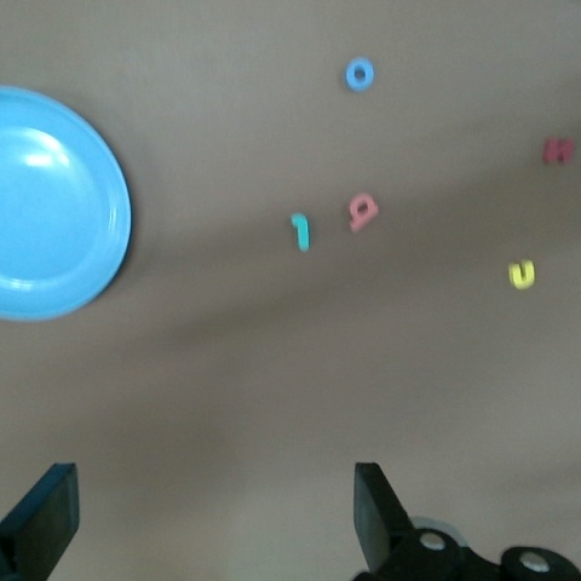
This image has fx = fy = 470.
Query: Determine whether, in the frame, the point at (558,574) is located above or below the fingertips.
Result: below
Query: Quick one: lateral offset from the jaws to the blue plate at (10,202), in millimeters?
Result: left 202
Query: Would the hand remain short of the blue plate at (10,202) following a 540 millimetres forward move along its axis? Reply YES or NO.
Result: NO
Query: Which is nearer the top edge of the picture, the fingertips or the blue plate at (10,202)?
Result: the blue plate at (10,202)
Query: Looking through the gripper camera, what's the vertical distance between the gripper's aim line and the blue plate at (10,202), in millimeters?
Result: up 123
